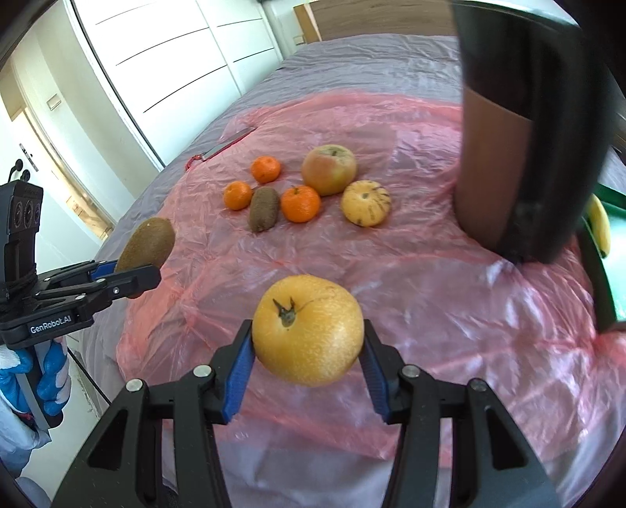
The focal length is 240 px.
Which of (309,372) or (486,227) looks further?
(486,227)

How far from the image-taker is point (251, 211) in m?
0.302

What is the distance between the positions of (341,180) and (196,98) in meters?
1.146

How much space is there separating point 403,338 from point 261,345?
11.7 centimetres

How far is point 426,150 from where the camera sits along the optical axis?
273 mm

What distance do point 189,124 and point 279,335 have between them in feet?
4.080

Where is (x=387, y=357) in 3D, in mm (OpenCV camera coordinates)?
(32, 37, 85)

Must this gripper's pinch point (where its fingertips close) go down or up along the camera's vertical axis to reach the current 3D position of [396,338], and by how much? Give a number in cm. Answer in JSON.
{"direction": "down", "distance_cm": 2.1}

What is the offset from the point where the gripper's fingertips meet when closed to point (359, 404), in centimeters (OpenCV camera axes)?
(3.7, 6.4, 1.8)

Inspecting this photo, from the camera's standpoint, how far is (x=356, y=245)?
23.6cm

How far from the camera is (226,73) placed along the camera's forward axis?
1.018 m

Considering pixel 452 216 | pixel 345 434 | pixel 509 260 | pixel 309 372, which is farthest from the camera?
pixel 452 216

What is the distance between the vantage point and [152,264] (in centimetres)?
15.5

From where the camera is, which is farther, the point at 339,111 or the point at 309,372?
the point at 339,111

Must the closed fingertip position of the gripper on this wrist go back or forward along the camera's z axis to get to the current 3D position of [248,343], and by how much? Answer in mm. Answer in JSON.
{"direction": "back", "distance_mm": 29}

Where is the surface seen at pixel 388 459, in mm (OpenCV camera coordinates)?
(56, 134, 115)

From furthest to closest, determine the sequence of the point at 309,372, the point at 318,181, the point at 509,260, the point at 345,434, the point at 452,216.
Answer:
1. the point at 318,181
2. the point at 452,216
3. the point at 509,260
4. the point at 345,434
5. the point at 309,372

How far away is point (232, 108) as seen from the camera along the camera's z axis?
76.8 cm

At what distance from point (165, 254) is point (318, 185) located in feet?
0.643

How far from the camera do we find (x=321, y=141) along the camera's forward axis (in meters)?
0.359

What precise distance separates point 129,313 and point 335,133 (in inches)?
16.82

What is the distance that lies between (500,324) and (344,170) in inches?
9.27

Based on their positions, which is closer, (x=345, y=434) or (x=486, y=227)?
(x=345, y=434)

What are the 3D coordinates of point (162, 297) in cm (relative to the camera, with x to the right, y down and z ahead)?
(-18.8, 4.6, 27.4)

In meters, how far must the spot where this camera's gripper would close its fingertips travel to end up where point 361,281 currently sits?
0.092

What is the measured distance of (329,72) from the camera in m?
0.730

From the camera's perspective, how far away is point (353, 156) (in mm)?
284
